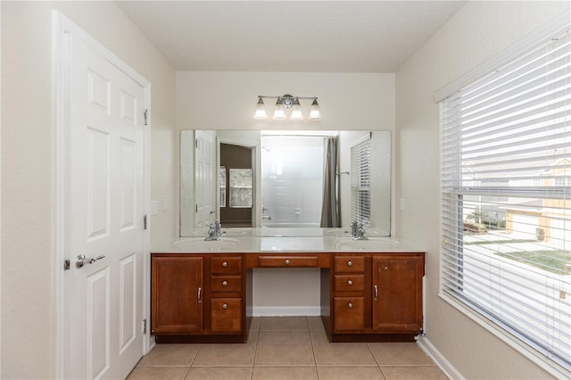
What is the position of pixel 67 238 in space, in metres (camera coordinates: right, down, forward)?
(-1.04, 0.23, 1.47)

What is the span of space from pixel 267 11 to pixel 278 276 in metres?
2.30

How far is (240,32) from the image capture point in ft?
7.37

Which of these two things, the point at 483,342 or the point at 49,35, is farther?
the point at 483,342

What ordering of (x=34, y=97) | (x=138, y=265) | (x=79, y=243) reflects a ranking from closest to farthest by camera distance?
(x=34, y=97) → (x=79, y=243) → (x=138, y=265)

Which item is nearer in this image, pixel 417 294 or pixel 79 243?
pixel 79 243

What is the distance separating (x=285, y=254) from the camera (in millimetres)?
2469

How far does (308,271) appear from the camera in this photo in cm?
308

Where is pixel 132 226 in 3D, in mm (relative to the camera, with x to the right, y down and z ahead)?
(-1050, 248, 2115)

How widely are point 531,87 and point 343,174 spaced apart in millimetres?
1765

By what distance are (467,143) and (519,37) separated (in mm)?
613

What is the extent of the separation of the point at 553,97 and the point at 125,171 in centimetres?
229

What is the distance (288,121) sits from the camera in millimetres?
3070

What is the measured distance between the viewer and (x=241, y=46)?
8.13ft

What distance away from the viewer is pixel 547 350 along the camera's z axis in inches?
52.9

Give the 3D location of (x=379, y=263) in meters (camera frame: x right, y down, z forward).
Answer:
(0.75, 0.58, 2.45)

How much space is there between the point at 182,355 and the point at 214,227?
1087 mm

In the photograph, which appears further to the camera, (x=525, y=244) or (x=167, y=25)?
(x=167, y=25)

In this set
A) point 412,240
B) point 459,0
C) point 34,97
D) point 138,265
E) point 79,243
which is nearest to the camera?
point 34,97

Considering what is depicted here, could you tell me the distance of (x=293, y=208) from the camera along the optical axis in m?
3.08

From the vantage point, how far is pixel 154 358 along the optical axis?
7.56 feet

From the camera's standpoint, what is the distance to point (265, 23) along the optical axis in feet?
6.96

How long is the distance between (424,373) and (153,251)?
7.05 ft
